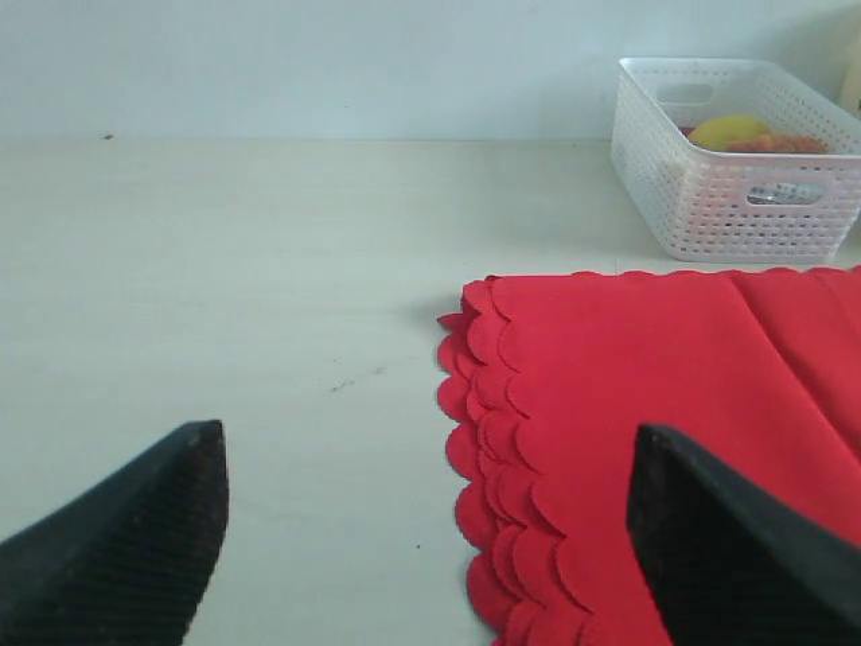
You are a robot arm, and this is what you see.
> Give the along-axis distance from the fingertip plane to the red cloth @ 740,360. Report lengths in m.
0.246
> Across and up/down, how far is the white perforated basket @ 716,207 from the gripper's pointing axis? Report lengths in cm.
right by 19.6, then down by 3.4
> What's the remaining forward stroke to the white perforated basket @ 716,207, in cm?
34.7
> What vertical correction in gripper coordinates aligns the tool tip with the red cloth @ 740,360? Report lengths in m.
down by 0.099
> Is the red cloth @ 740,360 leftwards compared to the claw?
No
